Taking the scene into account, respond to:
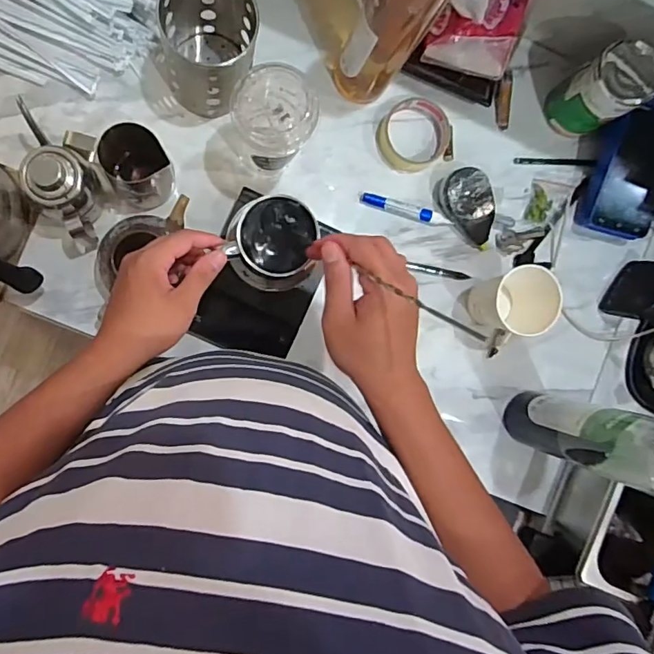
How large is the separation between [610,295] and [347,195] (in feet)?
1.195

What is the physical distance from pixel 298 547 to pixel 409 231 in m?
0.489

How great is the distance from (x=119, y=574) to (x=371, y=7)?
1.738ft

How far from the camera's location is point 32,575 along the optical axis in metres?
0.198

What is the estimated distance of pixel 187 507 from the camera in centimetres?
24.7

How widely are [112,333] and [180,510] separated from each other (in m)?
0.214

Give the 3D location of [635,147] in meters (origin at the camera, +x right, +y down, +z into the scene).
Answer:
(0.398, -0.235, 0.721)

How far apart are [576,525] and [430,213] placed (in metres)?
0.426

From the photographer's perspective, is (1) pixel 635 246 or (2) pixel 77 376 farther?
(1) pixel 635 246

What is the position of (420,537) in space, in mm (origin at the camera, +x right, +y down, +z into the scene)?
(51, 119, 297)

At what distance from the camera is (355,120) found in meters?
0.648

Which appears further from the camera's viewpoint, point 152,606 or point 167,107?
point 167,107

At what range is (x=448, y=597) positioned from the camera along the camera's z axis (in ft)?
0.835

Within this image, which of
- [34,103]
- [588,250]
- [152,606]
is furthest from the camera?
[588,250]

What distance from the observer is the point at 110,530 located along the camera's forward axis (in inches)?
8.78

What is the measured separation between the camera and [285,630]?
20.6 cm

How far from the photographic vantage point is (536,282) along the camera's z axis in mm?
632

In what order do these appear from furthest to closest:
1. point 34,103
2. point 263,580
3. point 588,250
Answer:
point 588,250
point 34,103
point 263,580

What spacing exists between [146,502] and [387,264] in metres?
0.248

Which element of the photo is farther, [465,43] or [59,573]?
[465,43]

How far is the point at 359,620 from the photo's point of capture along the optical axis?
0.219m

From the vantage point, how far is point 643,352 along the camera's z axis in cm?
72.4

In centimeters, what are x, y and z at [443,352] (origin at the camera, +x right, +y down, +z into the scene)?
(14.4, 3.3, 67.7)
